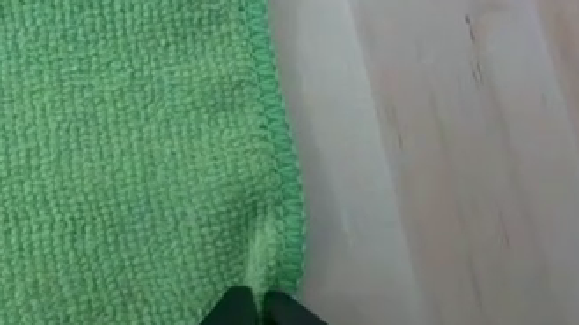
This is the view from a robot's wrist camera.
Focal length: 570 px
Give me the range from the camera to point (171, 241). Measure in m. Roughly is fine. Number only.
0.11
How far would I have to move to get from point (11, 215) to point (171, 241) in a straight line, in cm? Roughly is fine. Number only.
3
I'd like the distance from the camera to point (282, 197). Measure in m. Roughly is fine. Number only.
0.11
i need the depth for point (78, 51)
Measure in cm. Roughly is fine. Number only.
11
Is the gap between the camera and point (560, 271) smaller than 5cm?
no
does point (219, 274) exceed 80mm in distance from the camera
yes
